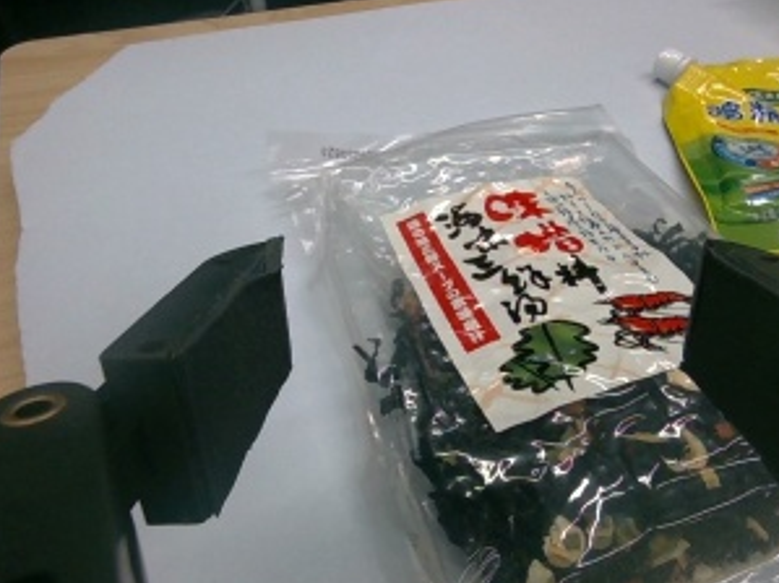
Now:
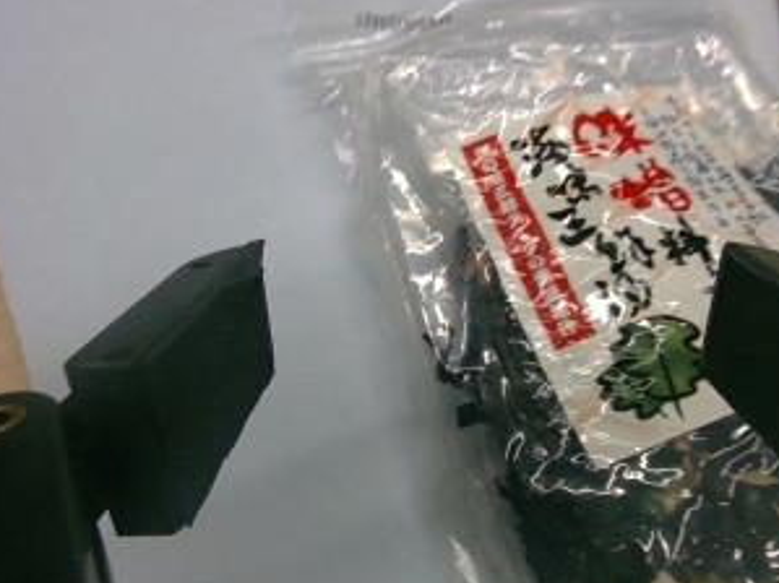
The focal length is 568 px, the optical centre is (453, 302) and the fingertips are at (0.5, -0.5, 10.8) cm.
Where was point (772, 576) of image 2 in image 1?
[667, 521]
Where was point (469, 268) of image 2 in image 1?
[400, 305]
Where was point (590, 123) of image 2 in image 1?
[499, 200]
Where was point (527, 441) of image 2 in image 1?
[438, 417]
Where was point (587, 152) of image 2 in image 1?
[496, 218]
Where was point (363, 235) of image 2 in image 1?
[315, 288]
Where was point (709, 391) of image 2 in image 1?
[599, 370]
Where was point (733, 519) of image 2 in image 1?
[624, 471]
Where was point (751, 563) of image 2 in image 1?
[644, 508]
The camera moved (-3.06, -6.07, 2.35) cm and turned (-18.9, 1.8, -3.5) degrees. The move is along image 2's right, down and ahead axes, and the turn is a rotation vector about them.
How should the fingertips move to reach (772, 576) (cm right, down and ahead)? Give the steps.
Match in image 1: (667, 521)
Lens distortion: small
With the camera's turn undone = (667, 521) rotated by (18.9, -1.8, 3.5) degrees = (626, 333)
Disparity in y = 333 - 576 = -243 px
Pixels from centre = 333 - 302 = 31 px
Depth = (focal length × move down - pixels from centre × move ahead) / disparity = (568 × (-6.07) - 31 × 2.35) / (-243) = (-3447.76 - 72.85) / (-243) = -3520.61 / (-243) = 14.5 cm
Right of the camera = (x - centre x) × depth / focal length = (772 - 453) × 14.5 / 568 = 8.1 cm
Down from the camera = (y - centre y) × depth / focal length = (576 - 302) × 14.5 / 568 = 7.0 cm
From the fingertips = (right, down, depth) - fingertips = (8.1, 7.0, 14.5) - (0.5, -0.5, 10.8) = (7.6, 7.5, 3.7) cm
Is that point where the fingertips would close? no
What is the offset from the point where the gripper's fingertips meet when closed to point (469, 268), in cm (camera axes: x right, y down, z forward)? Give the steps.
Match in image 1: (400, 305)
Lens distortion: small
With the camera's turn undone = (400, 305) rotated by (18.9, -1.8, 3.5) degrees = (384, 107)
Disparity in y = 107 - 268 = -161 px
Pixels from centre = 107 - 302 = -195 px
Depth = (focal length × move down - pixels from centre × move ahead) / disparity = (568 × (-6.07) - (-195) × 2.35) / (-161) = (-3447.76 - (-458.25)) / (-161) = -2989.51 / (-161) = 18.6 cm
Right of the camera = (x - centre x) × depth / focal length = (469 - 453) × 18.6 / 568 = 0.5 cm
Down from the camera = (y - centre y) × depth / focal length = (268 - 302) × 18.6 / 568 = -1.1 cm
From the fingertips = (right, down, depth) - fingertips = (0.5, -1.1, 18.6) - (0.5, -0.5, 10.8) = (0.0, -0.6, 7.8) cm
Is that point where the fingertips would close? no
